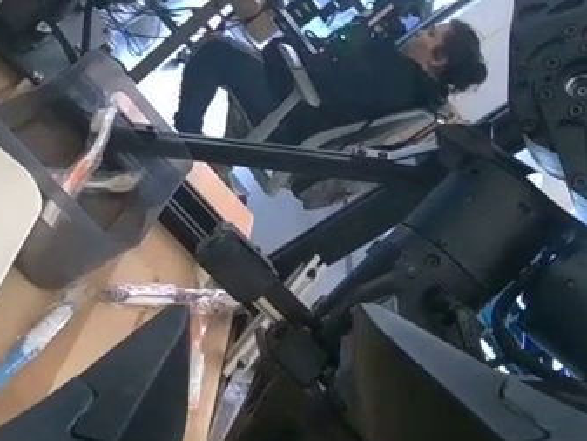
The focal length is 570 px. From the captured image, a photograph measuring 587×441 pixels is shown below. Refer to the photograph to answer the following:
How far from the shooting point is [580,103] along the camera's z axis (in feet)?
0.818

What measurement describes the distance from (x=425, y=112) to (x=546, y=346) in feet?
6.244

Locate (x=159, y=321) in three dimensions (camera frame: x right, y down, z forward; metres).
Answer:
(-0.023, 0.017, 0.092)

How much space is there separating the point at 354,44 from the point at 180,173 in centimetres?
161.8

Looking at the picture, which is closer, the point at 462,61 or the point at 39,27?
the point at 39,27

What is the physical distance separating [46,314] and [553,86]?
342mm

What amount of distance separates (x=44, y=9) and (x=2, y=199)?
0.778 ft

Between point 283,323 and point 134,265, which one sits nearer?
point 283,323

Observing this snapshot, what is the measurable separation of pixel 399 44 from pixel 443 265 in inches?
76.80

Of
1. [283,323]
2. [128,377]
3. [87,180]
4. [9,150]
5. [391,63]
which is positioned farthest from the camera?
[391,63]

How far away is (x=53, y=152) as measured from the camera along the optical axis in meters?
0.468

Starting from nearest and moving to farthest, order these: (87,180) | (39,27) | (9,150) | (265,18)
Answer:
1. (9,150)
2. (87,180)
3. (39,27)
4. (265,18)

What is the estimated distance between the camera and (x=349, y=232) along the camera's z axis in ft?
1.907

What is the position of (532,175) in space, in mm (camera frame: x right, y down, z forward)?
(112, -22, 282)

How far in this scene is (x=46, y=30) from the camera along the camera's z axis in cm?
51.2

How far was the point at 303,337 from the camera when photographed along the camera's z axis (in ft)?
0.863

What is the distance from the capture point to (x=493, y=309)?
266mm

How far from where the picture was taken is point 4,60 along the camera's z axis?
0.480 m

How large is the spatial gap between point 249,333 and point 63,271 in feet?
0.747

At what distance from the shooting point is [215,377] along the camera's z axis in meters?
0.515

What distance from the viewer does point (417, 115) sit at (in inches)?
80.97

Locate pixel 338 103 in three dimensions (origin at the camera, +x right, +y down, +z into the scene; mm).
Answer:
(149, -400, 1964)

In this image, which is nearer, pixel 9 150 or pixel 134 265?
pixel 9 150
